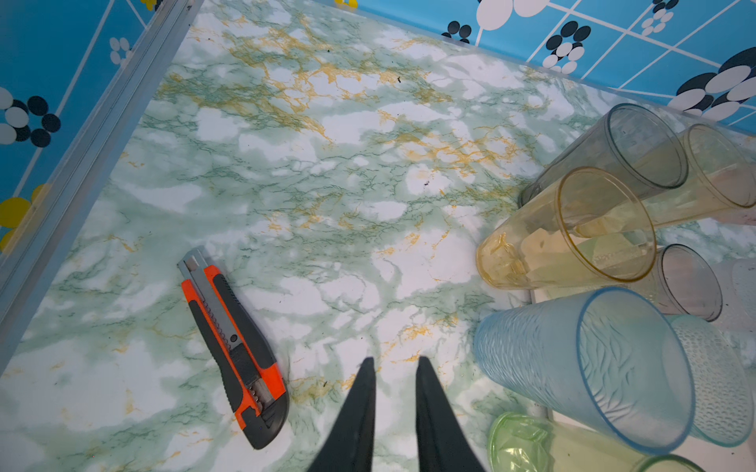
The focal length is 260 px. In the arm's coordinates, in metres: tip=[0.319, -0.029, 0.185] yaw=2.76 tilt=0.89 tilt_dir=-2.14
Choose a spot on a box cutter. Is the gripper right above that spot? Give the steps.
Box cutter: pixel (237, 345)
Going straight down, the gripper lands at: (349, 351)
Error right in the image ≈ -0.093 m
Error up in the image ≈ 0.007 m
Image right, in the arm's axes = (cos(yaw), sin(yaw)) = (cos(2.76), sin(2.76)) = (-0.928, 0.372)
Image up, in the arm's axes = (-sin(yaw), cos(yaw)) = (-0.372, -0.928)
Move = error right * image right + error up * image up = -0.093 * (-0.928, 0.372) + 0.007 * (-0.372, -0.928) = (0.084, -0.041) m
Goal = tip + move = (0.319, -0.029) + (0.084, -0.041) = (0.403, -0.070) m
Length of the move = sqrt(0.084^2 + (-0.041)^2) = 0.093 m
Lined up (within 0.02 m)? 0.093 >= 0.02, so no
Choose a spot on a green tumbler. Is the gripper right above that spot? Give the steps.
Green tumbler: pixel (531, 445)
Going straight down, the gripper lands at: (349, 351)
Error right in the image ≈ 0.171 m
Error up in the image ≈ -0.075 m
Image right, in the arm's axes = (cos(yaw), sin(yaw)) = (cos(2.76), sin(2.76)) = (-0.928, 0.372)
Image up, in the arm's axes = (-sin(yaw), cos(yaw)) = (-0.372, -0.928)
Move = error right * image right + error up * image up = 0.171 * (-0.928, 0.372) + (-0.075) * (-0.372, -0.928) = (-0.131, 0.133) m
Goal = tip + move = (0.319, -0.029) + (-0.131, 0.133) = (0.188, 0.104) m
Length of the move = sqrt((-0.131)^2 + 0.133^2) = 0.187 m
Lined up (within 0.02 m)? 0.187 >= 0.02, so no
